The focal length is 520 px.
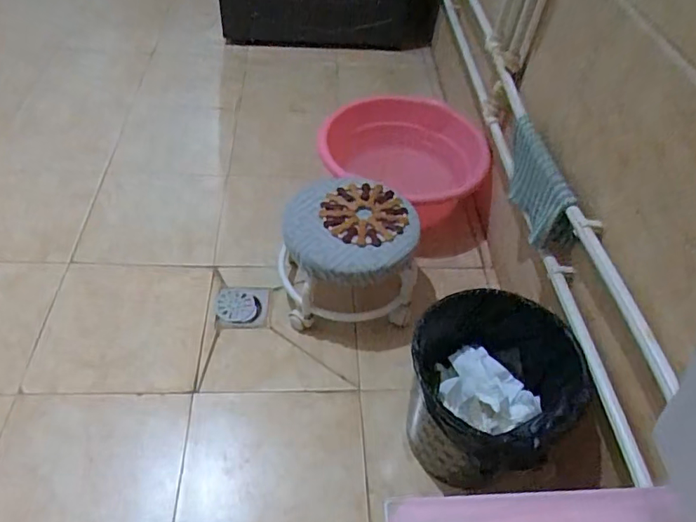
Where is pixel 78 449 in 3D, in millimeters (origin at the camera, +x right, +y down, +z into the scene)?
(-438, 306, 840)

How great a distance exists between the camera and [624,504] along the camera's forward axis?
55.1cm

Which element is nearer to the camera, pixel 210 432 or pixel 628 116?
pixel 628 116

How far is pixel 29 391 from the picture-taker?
2.919 feet

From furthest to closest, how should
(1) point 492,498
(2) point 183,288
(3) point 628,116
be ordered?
1. (2) point 183,288
2. (3) point 628,116
3. (1) point 492,498

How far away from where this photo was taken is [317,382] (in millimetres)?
943

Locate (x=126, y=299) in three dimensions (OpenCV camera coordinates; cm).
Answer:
(-45.1, 7.9, 105.3)

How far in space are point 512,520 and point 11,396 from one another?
81.8 centimetres

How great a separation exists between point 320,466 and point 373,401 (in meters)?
0.14

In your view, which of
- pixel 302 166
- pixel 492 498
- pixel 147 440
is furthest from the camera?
pixel 302 166

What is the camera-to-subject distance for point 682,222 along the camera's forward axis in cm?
58.9

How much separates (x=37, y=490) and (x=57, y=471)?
0.04 metres

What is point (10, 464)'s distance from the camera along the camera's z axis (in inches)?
32.11

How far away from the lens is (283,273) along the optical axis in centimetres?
101.5

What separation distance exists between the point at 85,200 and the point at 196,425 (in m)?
0.63

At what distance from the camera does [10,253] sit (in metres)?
1.08

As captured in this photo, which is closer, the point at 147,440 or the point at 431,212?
the point at 147,440

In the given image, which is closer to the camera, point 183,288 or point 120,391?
point 120,391

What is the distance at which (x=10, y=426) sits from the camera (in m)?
0.85

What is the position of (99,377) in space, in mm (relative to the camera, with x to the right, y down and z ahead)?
(-444, 208, 925)

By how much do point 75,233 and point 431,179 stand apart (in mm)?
892

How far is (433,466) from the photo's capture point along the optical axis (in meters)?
0.84

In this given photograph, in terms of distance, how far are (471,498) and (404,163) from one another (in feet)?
3.20
